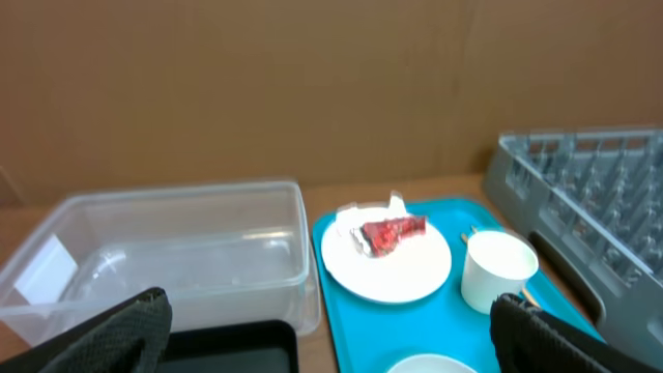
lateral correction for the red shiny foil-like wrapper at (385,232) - right
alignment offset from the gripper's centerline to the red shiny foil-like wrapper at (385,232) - 7 cm right / 19 cm down
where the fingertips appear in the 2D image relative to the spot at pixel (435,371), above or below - above
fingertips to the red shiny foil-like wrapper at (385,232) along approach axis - 32 cm
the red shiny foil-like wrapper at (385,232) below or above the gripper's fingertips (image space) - above
